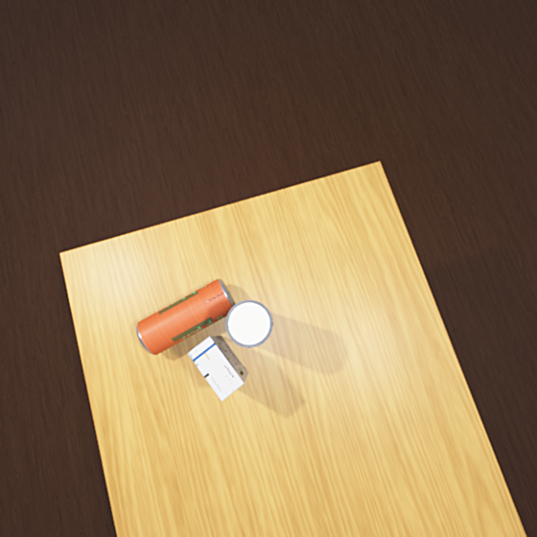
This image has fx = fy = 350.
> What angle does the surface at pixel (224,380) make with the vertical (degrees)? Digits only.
90
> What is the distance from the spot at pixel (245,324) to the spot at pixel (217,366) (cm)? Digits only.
6.4
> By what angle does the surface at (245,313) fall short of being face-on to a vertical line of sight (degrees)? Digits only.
0
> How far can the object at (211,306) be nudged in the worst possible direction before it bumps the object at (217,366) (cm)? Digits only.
1.9
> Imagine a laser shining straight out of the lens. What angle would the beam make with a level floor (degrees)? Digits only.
80
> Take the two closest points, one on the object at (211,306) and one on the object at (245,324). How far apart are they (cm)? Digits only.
0.5
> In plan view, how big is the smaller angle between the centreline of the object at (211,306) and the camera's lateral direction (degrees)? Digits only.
29
